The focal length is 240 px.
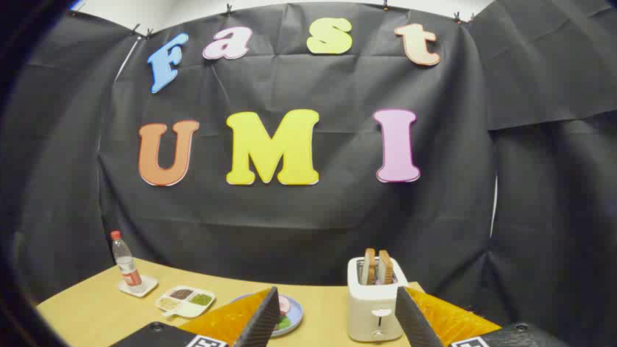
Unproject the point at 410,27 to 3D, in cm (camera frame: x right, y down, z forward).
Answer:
(42.8, -78.3, 79.7)

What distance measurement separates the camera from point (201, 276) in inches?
27.03

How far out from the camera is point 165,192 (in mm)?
829

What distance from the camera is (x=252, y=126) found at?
832 mm

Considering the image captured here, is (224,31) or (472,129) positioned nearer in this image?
(472,129)

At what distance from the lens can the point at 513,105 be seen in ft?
1.880

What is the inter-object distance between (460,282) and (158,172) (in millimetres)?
1336

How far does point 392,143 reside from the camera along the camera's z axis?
2.539 ft

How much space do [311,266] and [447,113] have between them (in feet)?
2.708

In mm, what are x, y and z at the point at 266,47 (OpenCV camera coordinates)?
(-202, -617, 858)

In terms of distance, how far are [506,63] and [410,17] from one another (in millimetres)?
524

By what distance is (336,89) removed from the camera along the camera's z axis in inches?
32.28

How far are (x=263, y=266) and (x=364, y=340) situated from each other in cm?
50.8

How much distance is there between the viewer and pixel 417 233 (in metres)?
0.753

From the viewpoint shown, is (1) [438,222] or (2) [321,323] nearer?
(2) [321,323]

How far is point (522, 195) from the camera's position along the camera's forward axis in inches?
21.73

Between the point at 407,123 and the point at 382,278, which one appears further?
the point at 407,123

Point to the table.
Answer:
(86,317)
